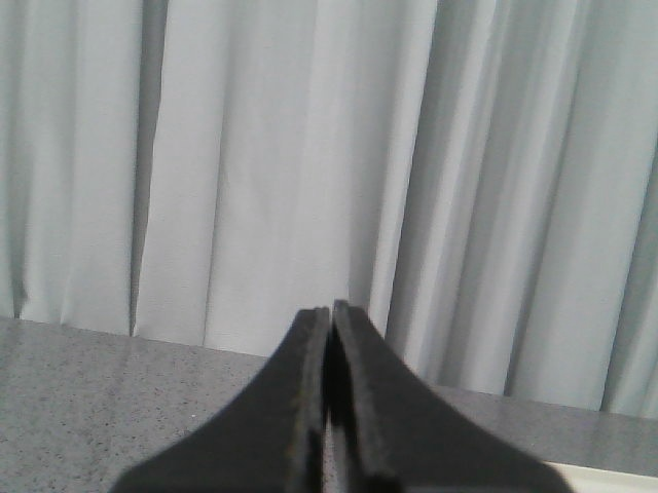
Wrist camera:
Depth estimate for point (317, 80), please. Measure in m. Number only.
0.608
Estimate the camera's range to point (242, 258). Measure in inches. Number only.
26.0
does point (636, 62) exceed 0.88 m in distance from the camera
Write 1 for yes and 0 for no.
0
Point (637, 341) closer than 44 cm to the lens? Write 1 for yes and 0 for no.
0
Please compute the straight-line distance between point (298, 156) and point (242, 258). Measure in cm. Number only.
15.3
